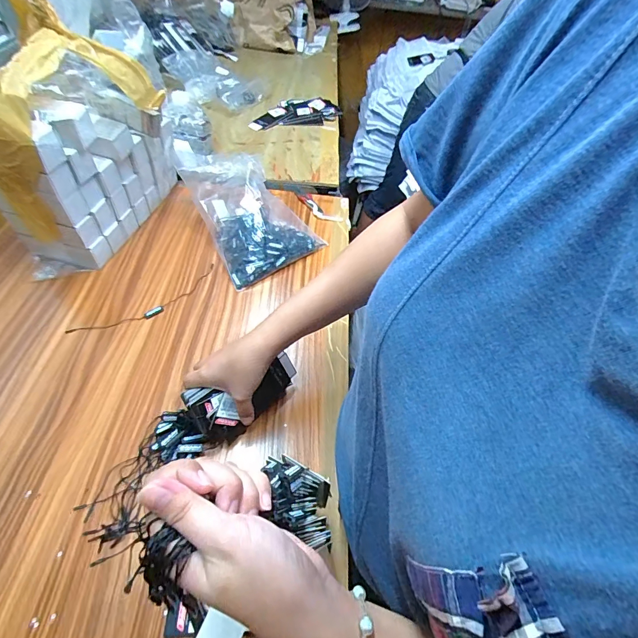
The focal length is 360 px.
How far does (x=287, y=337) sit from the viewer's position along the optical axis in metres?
0.39

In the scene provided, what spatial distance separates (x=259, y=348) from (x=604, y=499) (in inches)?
12.20

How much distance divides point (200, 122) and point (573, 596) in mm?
897

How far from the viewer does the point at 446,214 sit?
0.20 metres

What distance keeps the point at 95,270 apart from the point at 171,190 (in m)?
0.25

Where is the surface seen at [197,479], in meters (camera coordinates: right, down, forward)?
(-0.065, 0.087, 0.195)

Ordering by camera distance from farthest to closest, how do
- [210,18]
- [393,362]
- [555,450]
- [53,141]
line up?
[210,18], [53,141], [393,362], [555,450]

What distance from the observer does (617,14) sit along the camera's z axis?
140mm

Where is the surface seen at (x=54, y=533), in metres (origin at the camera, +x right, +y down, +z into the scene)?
(-0.270, 0.219, 0.369)

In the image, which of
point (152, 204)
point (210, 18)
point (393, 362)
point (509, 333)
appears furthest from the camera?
point (210, 18)

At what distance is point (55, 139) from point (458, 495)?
1.902ft

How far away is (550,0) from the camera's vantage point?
0.18m

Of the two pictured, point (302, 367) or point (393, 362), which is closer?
point (393, 362)

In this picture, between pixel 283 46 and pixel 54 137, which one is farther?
pixel 283 46

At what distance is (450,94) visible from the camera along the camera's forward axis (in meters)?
0.25

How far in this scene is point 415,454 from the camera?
190 mm

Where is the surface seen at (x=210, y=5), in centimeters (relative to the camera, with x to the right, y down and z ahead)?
(-38.0, -109.6, 126.7)

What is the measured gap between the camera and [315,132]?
94.5cm

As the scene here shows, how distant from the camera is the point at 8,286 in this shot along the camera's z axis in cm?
55.9

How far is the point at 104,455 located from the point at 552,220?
48.2cm

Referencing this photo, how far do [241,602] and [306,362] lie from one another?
363 millimetres

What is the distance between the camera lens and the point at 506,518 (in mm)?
145

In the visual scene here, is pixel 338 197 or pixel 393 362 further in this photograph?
pixel 338 197
